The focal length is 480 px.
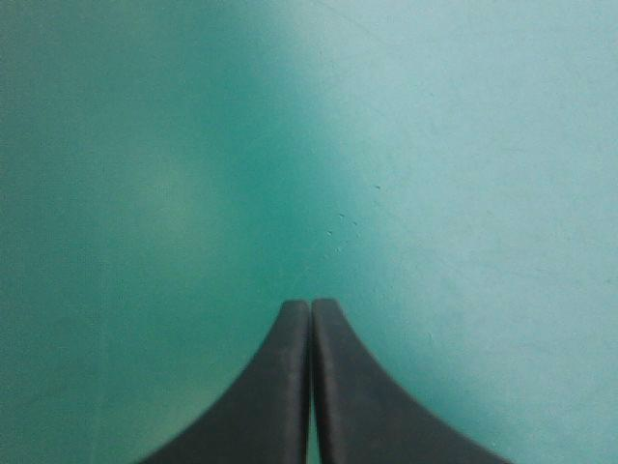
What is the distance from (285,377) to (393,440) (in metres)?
0.024

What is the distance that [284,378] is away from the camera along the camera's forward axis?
81 millimetres

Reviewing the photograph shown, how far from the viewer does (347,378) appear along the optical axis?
0.265 feet

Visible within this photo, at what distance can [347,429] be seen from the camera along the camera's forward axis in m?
0.066

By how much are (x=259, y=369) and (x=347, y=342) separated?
19 millimetres

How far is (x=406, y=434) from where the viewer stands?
64mm

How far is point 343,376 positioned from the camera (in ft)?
0.266

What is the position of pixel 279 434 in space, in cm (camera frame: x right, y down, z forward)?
(-0.3, 3.1, 6.5)

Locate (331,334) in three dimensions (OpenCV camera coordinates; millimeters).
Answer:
(5, 26, 96)

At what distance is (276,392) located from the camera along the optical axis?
7.7 centimetres

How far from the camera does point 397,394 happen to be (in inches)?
2.98

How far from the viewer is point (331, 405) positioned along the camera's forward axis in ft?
0.239

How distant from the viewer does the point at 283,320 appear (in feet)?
0.338

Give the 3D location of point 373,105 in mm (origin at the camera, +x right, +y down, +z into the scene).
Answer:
(34, -51, 237)
